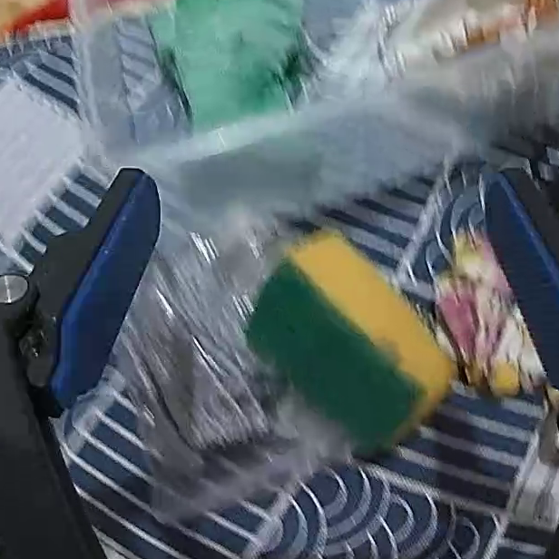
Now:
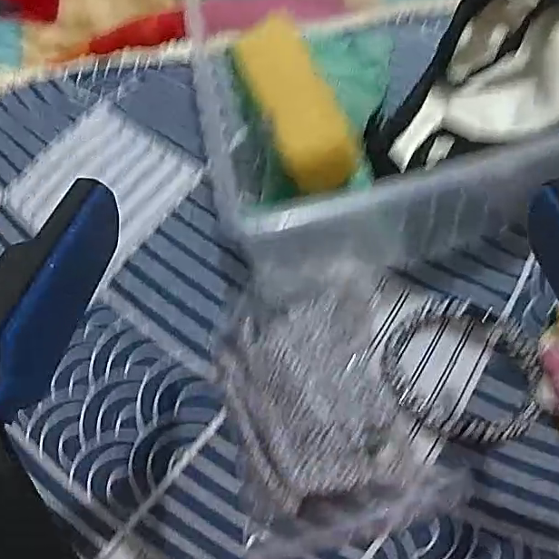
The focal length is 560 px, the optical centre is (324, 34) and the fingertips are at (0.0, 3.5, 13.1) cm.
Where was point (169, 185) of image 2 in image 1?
[72, 147]
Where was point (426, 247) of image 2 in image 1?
[322, 194]
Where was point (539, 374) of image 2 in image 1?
[437, 320]
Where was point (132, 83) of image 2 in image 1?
[41, 53]
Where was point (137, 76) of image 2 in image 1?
[47, 47]
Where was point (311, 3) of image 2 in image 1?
out of view
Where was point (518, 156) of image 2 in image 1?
[418, 91]
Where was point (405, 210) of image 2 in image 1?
[298, 151]
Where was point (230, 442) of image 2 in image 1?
[131, 396]
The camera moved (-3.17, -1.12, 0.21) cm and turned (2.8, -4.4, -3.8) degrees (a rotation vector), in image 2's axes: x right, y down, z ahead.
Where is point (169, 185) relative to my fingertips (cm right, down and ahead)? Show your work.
Match in image 1: (72, 147)
Lens distortion: too large to triangulate
Depth by eye ≈ 24.1 cm
Right of the camera ≈ -7.0 cm
Down from the camera ≈ 6.9 cm
Offset = (right, down, depth) - fingertips = (-7.0, 6.9, 24.1) - (0.0, 3.5, 13.1) = (-7.0, 3.4, 11.0) cm
Between the fingers? no
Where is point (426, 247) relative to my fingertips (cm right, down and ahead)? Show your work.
Match in image 1: (322, 194)
Lens distortion: too large to triangulate
Depth by eye ≈ 20.7 cm
Right of the camera ≈ 4.1 cm
Down from the camera ≈ 8.4 cm
Offset = (right, down, depth) - fingertips = (4.1, 8.4, 20.7) - (0.0, 3.5, 13.1) = (4.1, 4.9, 7.6) cm
Between the fingers? no
